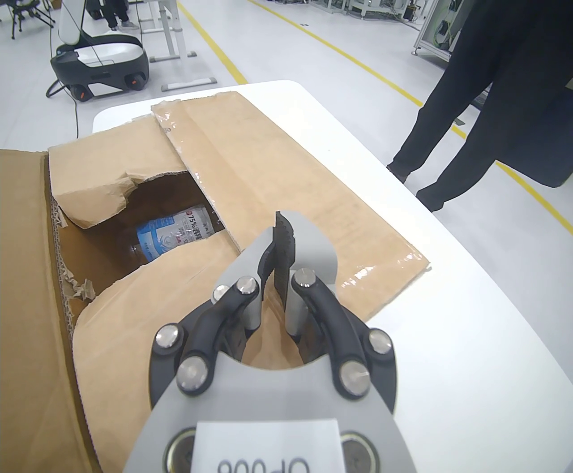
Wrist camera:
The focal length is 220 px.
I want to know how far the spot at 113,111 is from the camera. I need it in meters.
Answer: 0.539
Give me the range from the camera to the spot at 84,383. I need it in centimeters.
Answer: 10.5
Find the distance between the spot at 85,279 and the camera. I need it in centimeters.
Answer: 16.8
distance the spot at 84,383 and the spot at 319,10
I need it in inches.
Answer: 205.5
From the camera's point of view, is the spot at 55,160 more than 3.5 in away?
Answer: Yes.
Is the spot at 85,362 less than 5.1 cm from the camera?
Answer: No.
